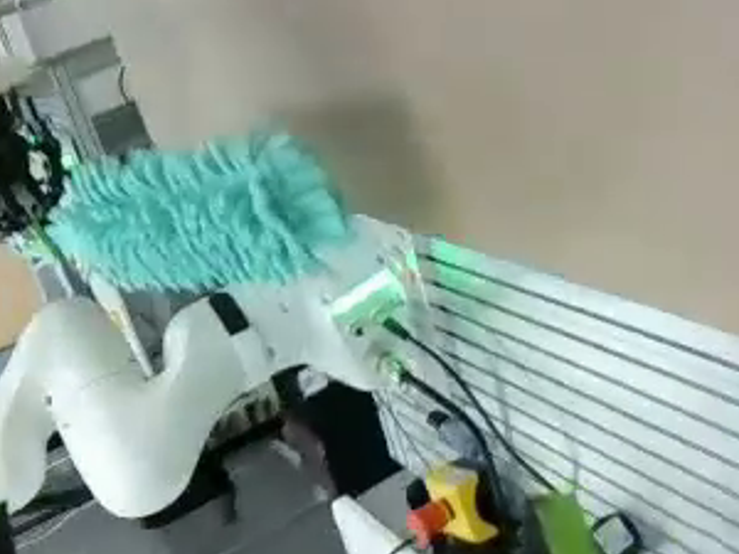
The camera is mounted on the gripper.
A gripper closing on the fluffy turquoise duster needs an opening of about 9.1 centimeters.
